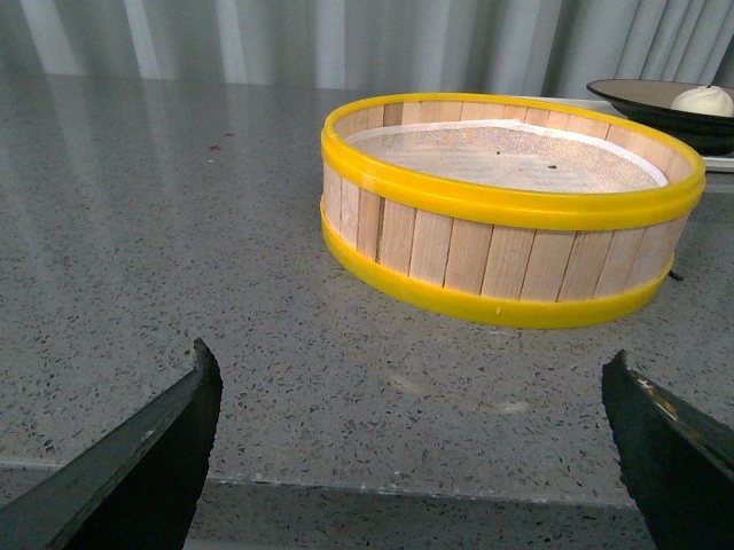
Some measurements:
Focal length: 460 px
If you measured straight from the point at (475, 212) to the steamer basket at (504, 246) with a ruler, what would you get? About 2.1 cm.
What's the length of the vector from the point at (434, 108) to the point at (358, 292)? About 20.1 cm.
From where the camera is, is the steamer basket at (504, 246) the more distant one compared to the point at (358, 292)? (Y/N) N.
